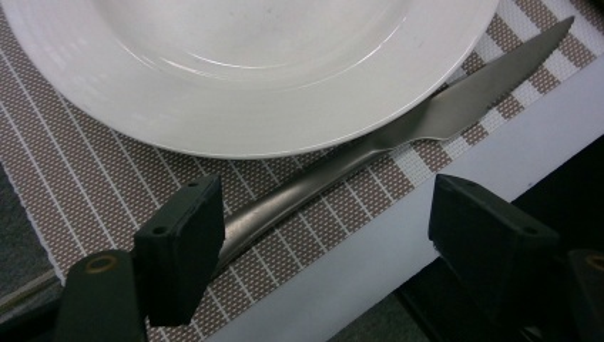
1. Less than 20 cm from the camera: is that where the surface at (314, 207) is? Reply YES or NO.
YES
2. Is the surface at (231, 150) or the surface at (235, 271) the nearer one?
the surface at (231, 150)
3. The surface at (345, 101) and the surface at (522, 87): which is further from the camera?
the surface at (522, 87)
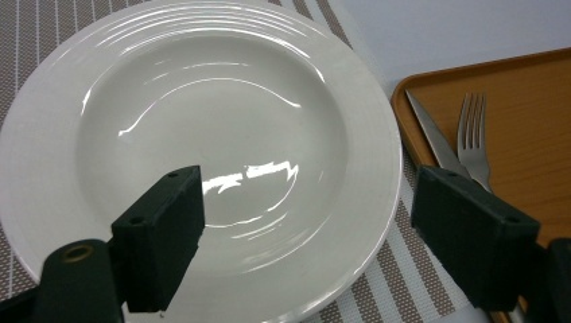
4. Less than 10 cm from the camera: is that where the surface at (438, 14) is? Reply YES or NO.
NO
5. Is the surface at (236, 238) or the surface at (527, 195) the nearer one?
the surface at (236, 238)
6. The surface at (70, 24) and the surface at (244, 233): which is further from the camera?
the surface at (70, 24)
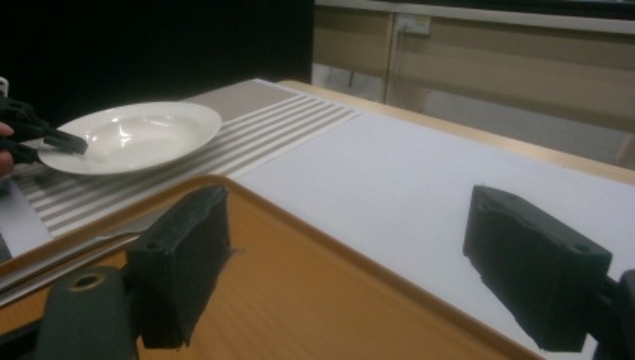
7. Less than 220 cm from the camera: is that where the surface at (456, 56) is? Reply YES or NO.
YES
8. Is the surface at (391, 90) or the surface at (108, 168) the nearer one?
the surface at (108, 168)
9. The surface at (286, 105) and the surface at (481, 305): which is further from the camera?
the surface at (286, 105)
